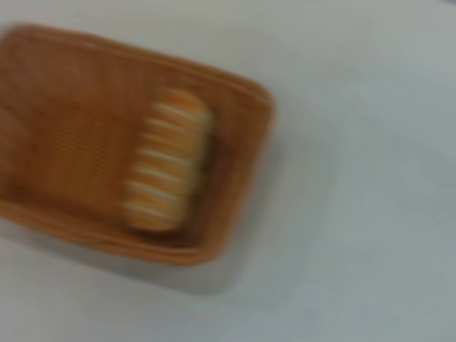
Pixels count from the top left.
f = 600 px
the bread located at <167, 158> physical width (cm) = 7.1
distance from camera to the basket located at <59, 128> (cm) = 66.5
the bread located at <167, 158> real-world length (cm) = 14.3
